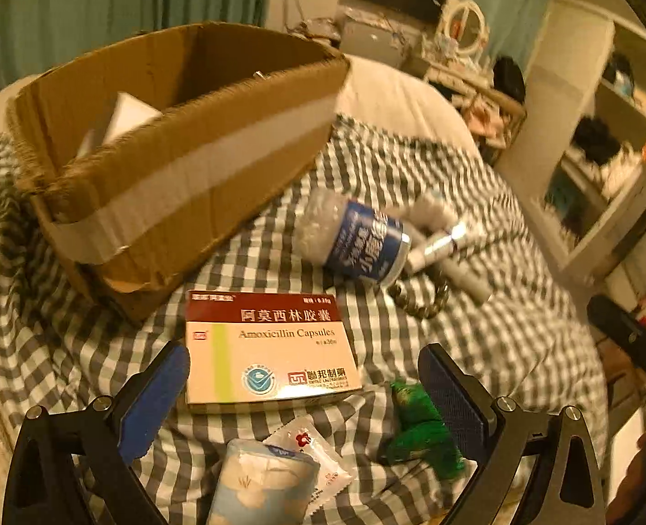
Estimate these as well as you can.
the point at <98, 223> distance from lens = 0.088 metres
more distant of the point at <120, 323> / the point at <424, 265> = the point at <424, 265>
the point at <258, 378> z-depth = 0.142 metres
